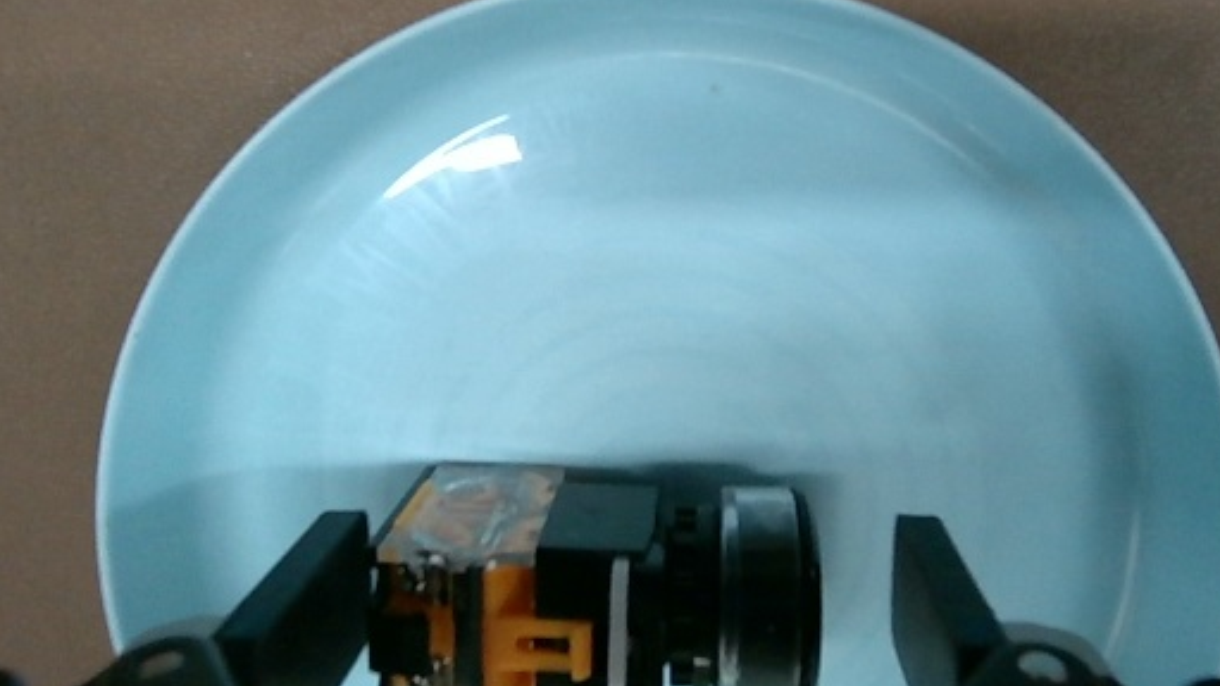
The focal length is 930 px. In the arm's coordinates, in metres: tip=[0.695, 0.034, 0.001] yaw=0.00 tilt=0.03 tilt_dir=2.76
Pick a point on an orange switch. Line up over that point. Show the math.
Orange switch: at (596, 606)
Where the gripper would land: (631, 568)
Offset right in the image ≈ -0.002 m
Offset up in the image ≈ 0.009 m, after correcting for the viewing angle (in raw pixels, the point is below the landing spot)
Image right, in the arm's axes = (cos(yaw), sin(yaw)) = (cos(0.00), sin(0.00)) = (1.000, 0.000)
Image up, in the arm's axes = (-sin(yaw), cos(yaw)) = (0.000, 1.000)
Move = offset right · image right + offset up · image up = -0.002 · (1.000, 0.000) + 0.009 · (0.000, 1.000) = (-0.002, 0.009) m
Goal = tip + move = (0.695, 0.034) + (-0.002, 0.009) = (0.693, 0.043) m
Length of the move = √((-0.002)² + 0.009²) = 0.009 m
Lined up before the move (within 0.02 m)? 0.009 < 0.02, so yes
